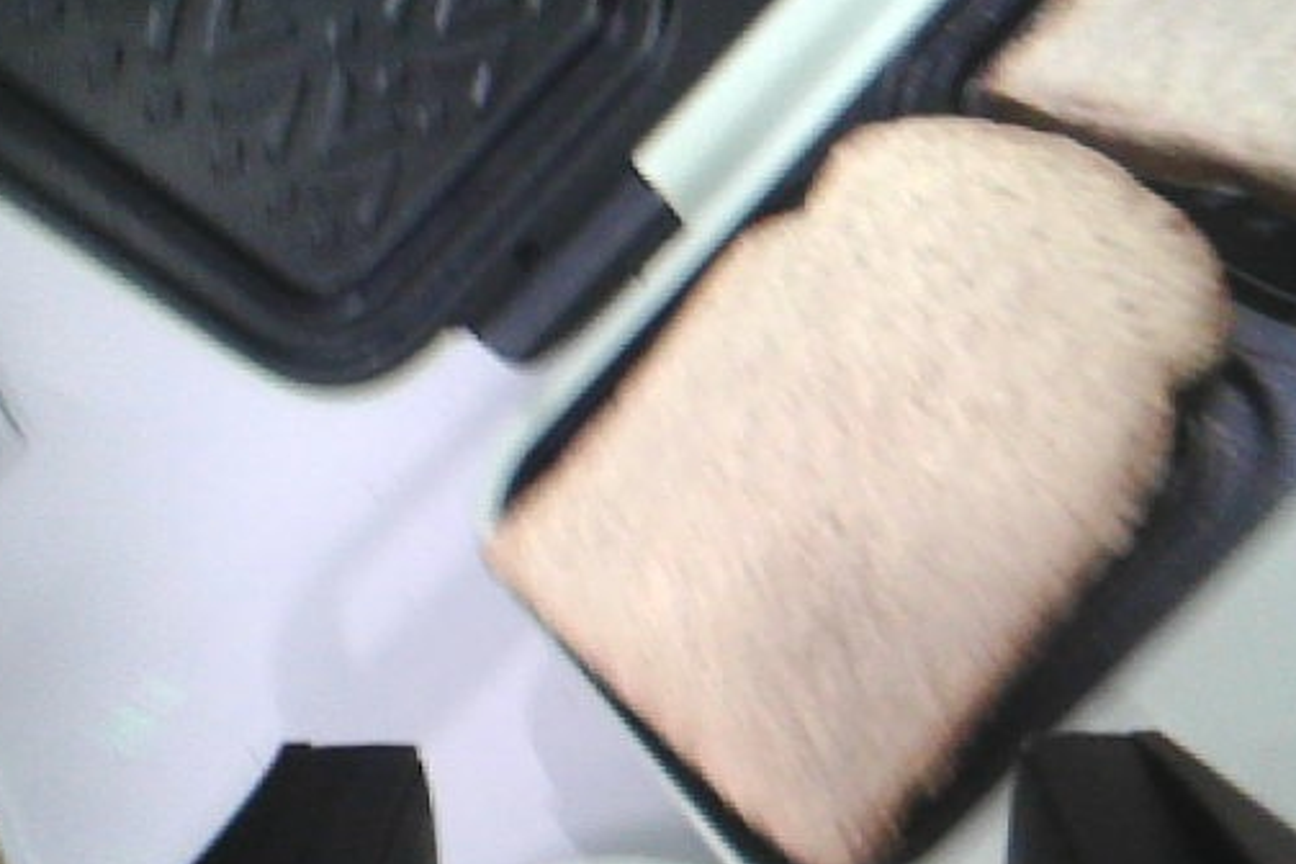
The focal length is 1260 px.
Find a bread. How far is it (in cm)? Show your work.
Pixel: (888, 441)
Opposite edges: (657, 731), (1124, 173)
Span in the image = sqrt((1124 - 657)^2 + (731 - 173)^2) = 728 px
Real span ≈ 13.2 cm
Depth = focal length * real span / span in the image = 1260 * 13.2 / 728 = 22.8 cm
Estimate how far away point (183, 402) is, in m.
0.45
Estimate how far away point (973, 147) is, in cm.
23.9
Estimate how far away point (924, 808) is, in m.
0.22
